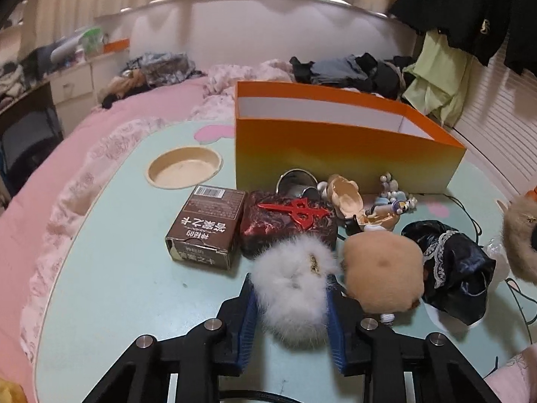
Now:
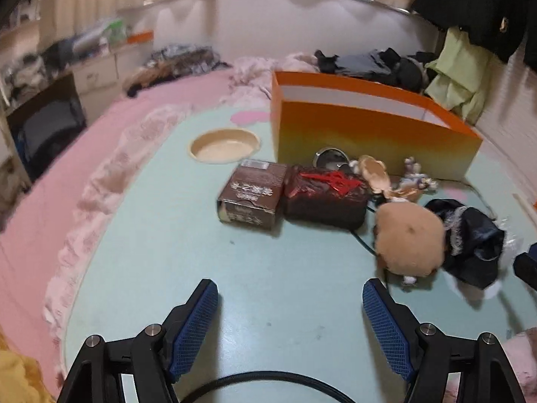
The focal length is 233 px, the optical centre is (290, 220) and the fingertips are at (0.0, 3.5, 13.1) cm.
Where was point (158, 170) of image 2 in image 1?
[115, 197]
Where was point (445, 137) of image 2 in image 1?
[424, 148]
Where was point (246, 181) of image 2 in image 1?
[198, 214]
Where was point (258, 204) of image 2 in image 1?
[208, 244]
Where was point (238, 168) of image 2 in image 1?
[191, 198]
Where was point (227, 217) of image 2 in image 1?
[179, 256]
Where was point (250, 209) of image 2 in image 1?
[200, 249]
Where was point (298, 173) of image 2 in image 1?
[255, 204]
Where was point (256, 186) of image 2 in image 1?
[207, 220]
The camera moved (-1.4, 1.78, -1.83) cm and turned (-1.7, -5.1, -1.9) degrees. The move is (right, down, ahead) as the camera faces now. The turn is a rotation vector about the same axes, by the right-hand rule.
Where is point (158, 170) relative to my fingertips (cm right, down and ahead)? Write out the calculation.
In image 1: (115, 197)
Lens distortion: too large to triangulate
Depth ≈ 19.6 cm
Right of the camera ≈ -12.7 cm
Down from the camera ≈ -4.9 cm
Offset = (right, down, depth) - fingertips = (-12.7, -4.9, 19.6) - (0.0, 3.5, 13.1) = (-12.7, -8.4, 6.5) cm
Between the fingers? no
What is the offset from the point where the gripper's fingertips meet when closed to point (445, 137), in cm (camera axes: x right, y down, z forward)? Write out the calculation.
In image 1: (424, 148)
Lens distortion: too large to triangulate
Depth ≈ 18.6 cm
Right of the camera ≈ 15.7 cm
Down from the camera ≈ -8.5 cm
Offset = (right, down, depth) - fingertips = (15.7, -8.5, 18.6) - (0.0, 3.5, 13.1) = (15.7, -12.0, 5.5) cm
Between the fingers? no
